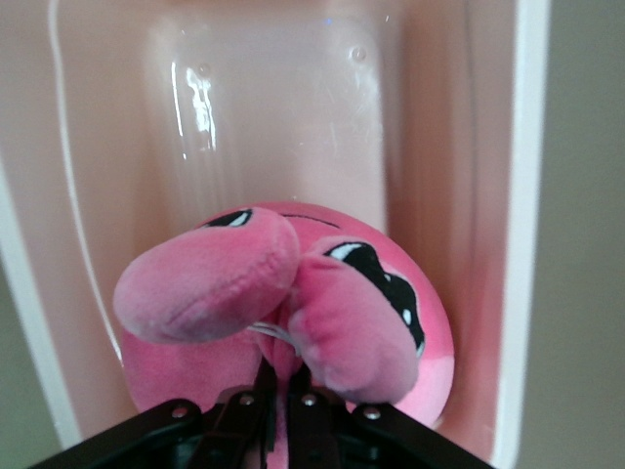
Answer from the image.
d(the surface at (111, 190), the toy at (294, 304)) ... 0.18 m
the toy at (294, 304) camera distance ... 0.11 m
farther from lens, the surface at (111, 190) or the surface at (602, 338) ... the surface at (602, 338)
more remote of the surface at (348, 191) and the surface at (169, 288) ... the surface at (348, 191)
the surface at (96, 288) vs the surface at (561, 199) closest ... the surface at (96, 288)
